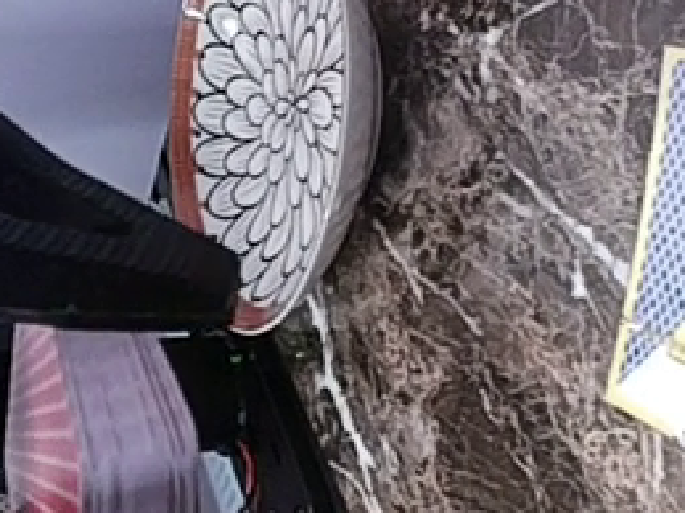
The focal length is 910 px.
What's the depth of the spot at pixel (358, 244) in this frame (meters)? 0.384 meters.
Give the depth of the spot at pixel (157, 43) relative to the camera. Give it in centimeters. 55.1 centimeters.
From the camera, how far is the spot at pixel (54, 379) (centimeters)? 10.2 centimeters.
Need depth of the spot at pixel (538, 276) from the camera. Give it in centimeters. 28.1 centimeters.
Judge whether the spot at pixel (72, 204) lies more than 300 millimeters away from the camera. No.
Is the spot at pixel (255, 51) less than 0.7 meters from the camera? Yes.
